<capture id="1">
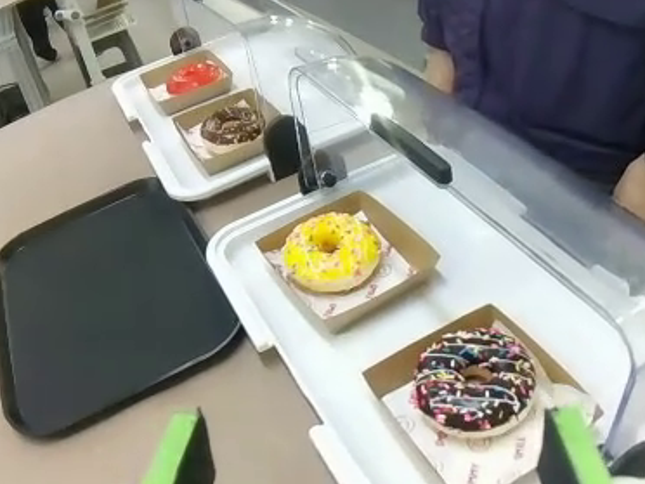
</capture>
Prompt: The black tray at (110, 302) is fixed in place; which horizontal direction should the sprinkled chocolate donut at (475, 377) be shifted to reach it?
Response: left

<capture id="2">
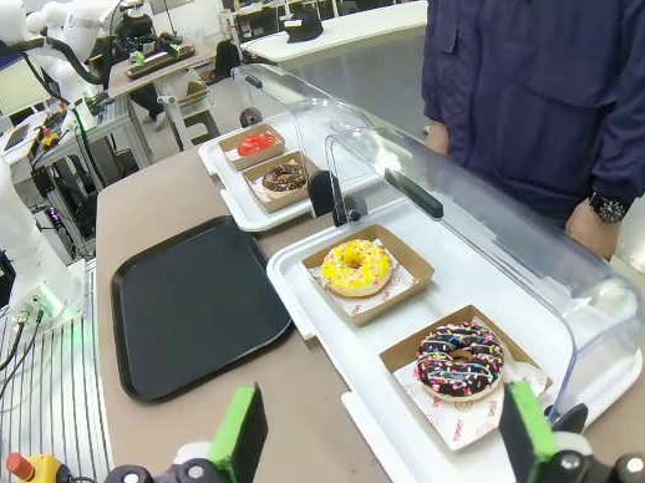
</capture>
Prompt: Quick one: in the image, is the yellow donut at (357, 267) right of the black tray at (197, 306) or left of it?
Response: right

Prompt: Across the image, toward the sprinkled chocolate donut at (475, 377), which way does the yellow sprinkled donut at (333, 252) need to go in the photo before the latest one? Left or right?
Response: right

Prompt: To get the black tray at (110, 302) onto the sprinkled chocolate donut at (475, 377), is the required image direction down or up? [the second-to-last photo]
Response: down

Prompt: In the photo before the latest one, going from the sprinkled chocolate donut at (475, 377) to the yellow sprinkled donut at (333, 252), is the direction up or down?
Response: up

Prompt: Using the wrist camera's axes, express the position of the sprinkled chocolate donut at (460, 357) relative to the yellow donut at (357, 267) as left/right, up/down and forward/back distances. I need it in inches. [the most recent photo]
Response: 4.2 to the right, 3.5 down and 6.1 back

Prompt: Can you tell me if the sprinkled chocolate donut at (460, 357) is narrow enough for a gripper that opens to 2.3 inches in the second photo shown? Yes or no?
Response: No

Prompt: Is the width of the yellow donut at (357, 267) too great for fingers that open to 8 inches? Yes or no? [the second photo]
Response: No

